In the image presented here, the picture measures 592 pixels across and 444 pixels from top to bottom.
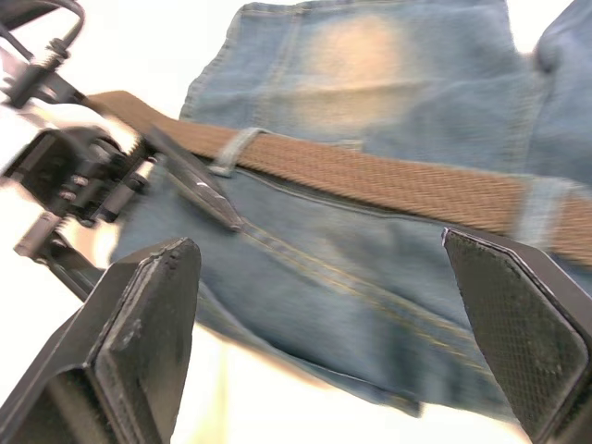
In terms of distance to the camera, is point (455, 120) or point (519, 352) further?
point (455, 120)

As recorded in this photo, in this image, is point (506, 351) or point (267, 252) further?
point (267, 252)

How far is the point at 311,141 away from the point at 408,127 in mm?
63

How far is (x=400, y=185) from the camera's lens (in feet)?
0.661

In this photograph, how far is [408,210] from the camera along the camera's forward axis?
0.191 meters

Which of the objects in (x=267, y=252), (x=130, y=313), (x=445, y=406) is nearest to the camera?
(x=130, y=313)

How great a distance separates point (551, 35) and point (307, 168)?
0.202 meters

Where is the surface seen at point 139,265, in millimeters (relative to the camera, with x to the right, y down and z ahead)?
(-32, 10, 74)

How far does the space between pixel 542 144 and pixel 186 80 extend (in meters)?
0.314

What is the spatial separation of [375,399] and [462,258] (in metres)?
0.088

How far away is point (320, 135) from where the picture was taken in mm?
247

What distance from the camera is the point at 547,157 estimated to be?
0.624ft

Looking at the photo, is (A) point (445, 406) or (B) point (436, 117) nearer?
(A) point (445, 406)

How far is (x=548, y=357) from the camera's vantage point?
0.208 feet

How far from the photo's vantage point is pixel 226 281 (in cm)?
20.0

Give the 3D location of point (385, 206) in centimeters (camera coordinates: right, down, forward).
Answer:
(4.9, -0.6, 19.8)

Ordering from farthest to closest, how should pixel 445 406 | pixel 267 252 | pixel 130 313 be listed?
pixel 267 252
pixel 445 406
pixel 130 313

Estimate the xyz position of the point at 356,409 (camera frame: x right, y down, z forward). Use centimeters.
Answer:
(2.6, 8.0, 15.1)

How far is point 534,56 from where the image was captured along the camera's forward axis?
24.3cm

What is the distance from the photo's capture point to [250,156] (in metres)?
0.241

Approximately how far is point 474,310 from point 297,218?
13.2cm

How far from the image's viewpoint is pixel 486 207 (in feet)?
0.588

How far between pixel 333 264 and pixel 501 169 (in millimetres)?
103
